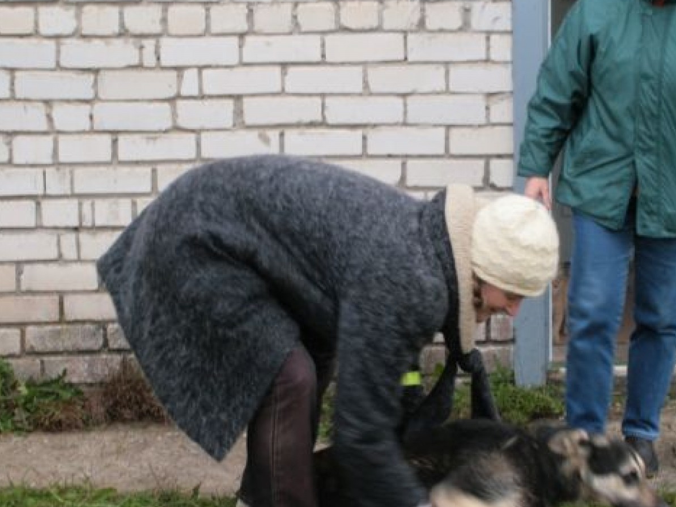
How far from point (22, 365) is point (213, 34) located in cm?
179

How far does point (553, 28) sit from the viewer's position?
852 cm

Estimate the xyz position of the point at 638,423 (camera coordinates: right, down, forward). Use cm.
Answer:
(114, 64, 479)

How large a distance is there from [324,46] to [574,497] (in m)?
2.74

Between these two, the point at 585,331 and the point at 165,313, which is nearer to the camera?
the point at 165,313

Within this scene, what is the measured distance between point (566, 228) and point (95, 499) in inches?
189

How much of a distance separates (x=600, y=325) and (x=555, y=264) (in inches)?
59.9

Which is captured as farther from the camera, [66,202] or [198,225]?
[66,202]

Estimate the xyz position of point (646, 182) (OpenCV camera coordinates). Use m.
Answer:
(1.10, -0.25, 4.47)

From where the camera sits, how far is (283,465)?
3.44m

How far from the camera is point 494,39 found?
19.0ft

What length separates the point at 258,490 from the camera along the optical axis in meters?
3.50

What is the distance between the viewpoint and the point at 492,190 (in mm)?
5913

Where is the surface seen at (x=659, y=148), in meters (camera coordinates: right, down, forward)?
(1.14, -0.37, 4.46)

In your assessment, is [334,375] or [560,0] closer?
[334,375]

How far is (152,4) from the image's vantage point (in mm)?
5804

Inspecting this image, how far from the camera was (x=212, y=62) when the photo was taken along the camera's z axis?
5.83 m

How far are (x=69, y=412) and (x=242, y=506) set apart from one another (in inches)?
73.2

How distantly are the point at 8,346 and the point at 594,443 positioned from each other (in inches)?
126

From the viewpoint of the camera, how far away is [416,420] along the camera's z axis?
150 inches

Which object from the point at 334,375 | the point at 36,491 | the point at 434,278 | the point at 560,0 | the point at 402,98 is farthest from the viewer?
the point at 560,0

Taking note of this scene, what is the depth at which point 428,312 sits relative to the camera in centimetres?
311

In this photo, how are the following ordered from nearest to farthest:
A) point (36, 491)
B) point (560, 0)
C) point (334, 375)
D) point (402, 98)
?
point (334, 375) < point (36, 491) < point (402, 98) < point (560, 0)
